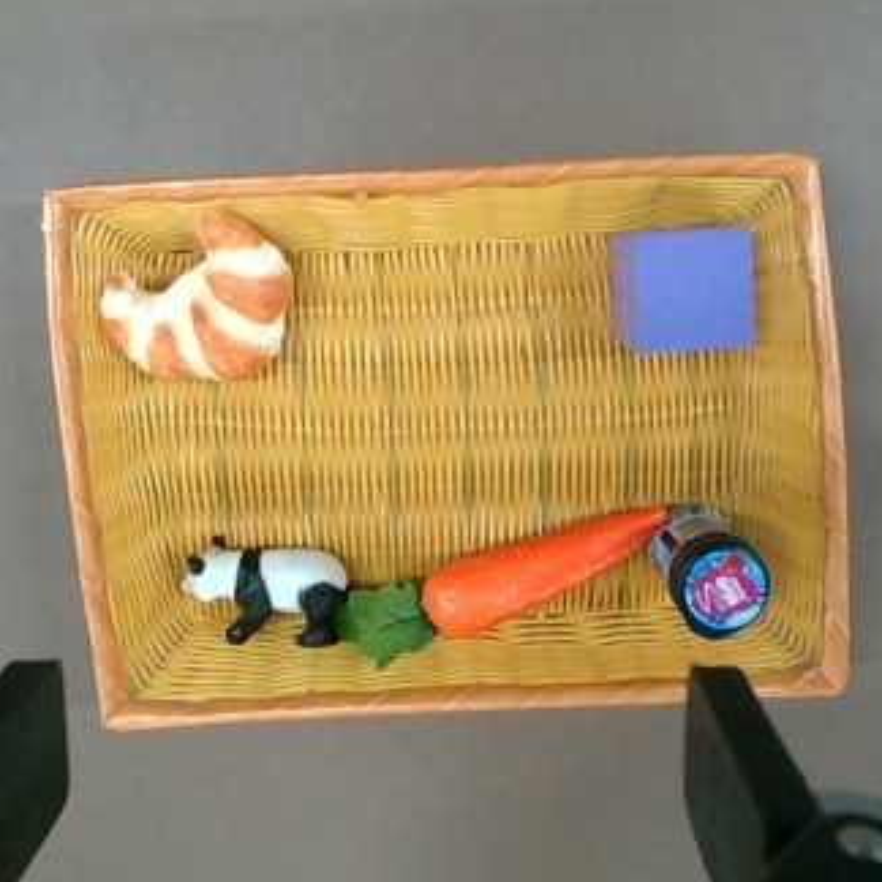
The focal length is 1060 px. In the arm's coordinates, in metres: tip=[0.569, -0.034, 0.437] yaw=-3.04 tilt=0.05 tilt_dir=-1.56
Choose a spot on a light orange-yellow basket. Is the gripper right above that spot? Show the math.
Light orange-yellow basket: at (453, 406)
Spot straight below the gripper: (422, 409)
Gap right in the picture: about 0.018 m
Gap up in the picture: about 0.001 m
Picture right, in the arm's axes = (cos(yaw), sin(yaw)) = (cos(-3.04), sin(-3.04)) = (-0.995, -0.101)
Picture up, in the arm's axes = (-sin(yaw), cos(yaw)) = (0.101, -0.995)
Move = gap right * picture right + gap up * picture up = 0.018 * (-0.995, -0.101) + 0.001 * (0.101, -0.995) = (-0.018, -0.003) m
New position = tip + move = (0.569, -0.034) + (-0.018, -0.003) = (0.551, -0.037) m
Length of the move = sqrt((-0.018)^2 + (-0.003)^2) = 0.018 m
Lined up (within 0.02 m)? 0.018 < 0.02, so yes
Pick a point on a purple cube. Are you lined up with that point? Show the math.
Purple cube: at (684, 279)
Spot straight below the gripper: (422, 409)
Gap right in the picture: about 0.136 m
Gap up in the picture: about 0.072 m
Picture right, in the arm's axes = (cos(yaw), sin(yaw)) = (cos(-3.04), sin(-3.04)) = (-0.995, -0.101)
Picture up, in the arm's axes = (-sin(yaw), cos(yaw)) = (0.101, -0.995)
Move = gap right * picture right + gap up * picture up = 0.136 * (-0.995, -0.101) + 0.072 * (0.101, -0.995) = (-0.128, -0.085) m
New position = tip + move = (0.569, -0.034) + (-0.128, -0.085) = (0.441, -0.119) m
Length of the move = sqrt((-0.128)^2 + (-0.085)^2) = 0.154 m
Lined up (within 0.02 m)? 0.154 >= 0.02, so no
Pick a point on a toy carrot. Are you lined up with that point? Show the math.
Toy carrot: at (483, 589)
Spot straight below the gripper: (422, 409)
Gap right in the picture: about 0.032 m
Gap up in the picture: about -0.096 m
Picture right, in the arm's axes = (cos(yaw), sin(yaw)) = (cos(-3.04), sin(-3.04)) = (-0.995, -0.101)
Picture up, in the arm's axes = (-sin(yaw), cos(yaw)) = (0.101, -0.995)
Move = gap right * picture right + gap up * picture up = 0.032 * (-0.995, -0.101) + (-0.096) * (0.101, -0.995) = (-0.042, 0.092) m
New position = tip + move = (0.569, -0.034) + (-0.042, 0.092) = (0.527, 0.058) m
Length of the move = sqrt((-0.042)^2 + 0.092^2) = 0.101 m
Lined up (within 0.02 m)? 0.101 >= 0.02, so no
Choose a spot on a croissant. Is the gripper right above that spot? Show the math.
Croissant: at (219, 325)
Spot straight below the gripper: (422, 409)
Gap right in the picture: about -0.103 m
Gap up in the picture: about 0.052 m
Picture right, in the arm's axes = (cos(yaw), sin(yaw)) = (cos(-3.04), sin(-3.04)) = (-0.995, -0.101)
Picture up, in the arm's axes = (-sin(yaw), cos(yaw)) = (0.101, -0.995)
Move = gap right * picture right + gap up * picture up = -0.103 * (-0.995, -0.101) + 0.052 * (0.101, -0.995) = (0.108, -0.041) m
New position = tip + move = (0.569, -0.034) + (0.108, -0.041) = (0.677, -0.075) m
Length of the move = sqrt(0.108^2 + (-0.041)^2) = 0.116 m
Lined up (within 0.02 m)? 0.116 >= 0.02, so no
